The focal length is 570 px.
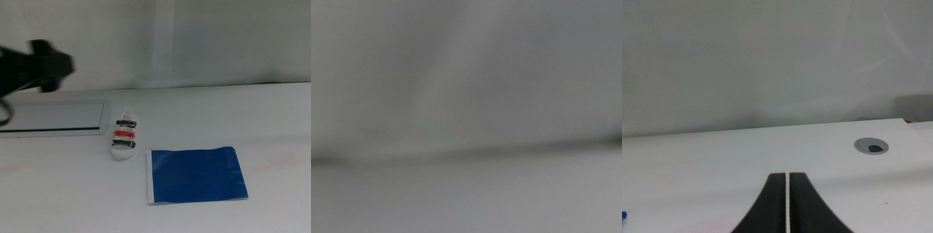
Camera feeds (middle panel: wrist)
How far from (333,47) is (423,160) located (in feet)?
0.460

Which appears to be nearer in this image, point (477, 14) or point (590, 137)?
point (477, 14)

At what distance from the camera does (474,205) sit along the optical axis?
492 mm

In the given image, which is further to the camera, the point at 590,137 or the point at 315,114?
the point at 590,137

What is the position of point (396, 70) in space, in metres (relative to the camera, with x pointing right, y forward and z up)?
(-0.057, 0.468, 0.038)

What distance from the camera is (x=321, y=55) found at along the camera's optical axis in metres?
0.428

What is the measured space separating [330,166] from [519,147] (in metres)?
0.179

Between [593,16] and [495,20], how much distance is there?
0.100m

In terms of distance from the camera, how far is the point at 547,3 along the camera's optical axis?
46.6cm

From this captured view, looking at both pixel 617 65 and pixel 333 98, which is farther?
pixel 617 65

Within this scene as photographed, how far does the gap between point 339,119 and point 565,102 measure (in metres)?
0.229

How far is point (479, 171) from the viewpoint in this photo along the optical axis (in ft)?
1.678

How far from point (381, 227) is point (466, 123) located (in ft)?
0.428

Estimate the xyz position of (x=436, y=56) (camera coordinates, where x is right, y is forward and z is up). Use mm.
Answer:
(-25, 465, 49)

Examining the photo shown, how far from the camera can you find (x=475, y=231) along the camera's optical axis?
47.9cm

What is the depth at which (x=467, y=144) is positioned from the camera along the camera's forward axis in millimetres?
533

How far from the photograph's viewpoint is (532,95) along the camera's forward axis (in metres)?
0.561

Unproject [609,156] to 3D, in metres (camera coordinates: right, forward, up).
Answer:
(0.134, 0.557, -0.038)

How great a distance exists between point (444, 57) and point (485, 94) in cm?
7.6

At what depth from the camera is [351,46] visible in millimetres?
432

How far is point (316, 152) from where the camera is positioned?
0.510 meters
